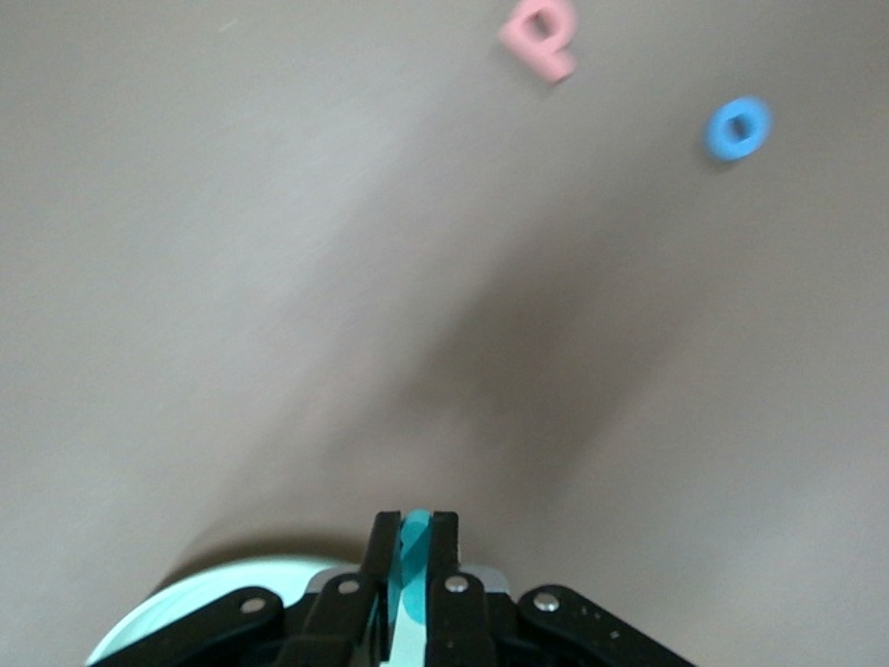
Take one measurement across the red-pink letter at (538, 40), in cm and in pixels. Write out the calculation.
Actual span: about 2.8 cm
Edges: (502, 40), (568, 40)
Apparent span = 568 - 502 = 66 px
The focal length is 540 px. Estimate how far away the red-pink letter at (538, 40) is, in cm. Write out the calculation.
Depth = focal length * actual span / apparent span = 540 * 2.8 / 66 = 22.9 cm
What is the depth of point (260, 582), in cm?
26.0
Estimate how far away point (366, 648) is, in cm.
10.7
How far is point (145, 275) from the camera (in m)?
0.24
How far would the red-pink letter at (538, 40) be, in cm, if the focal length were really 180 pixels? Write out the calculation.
Depth = focal length * actual span / apparent span = 180 * 2.8 / 66 = 7.6 cm
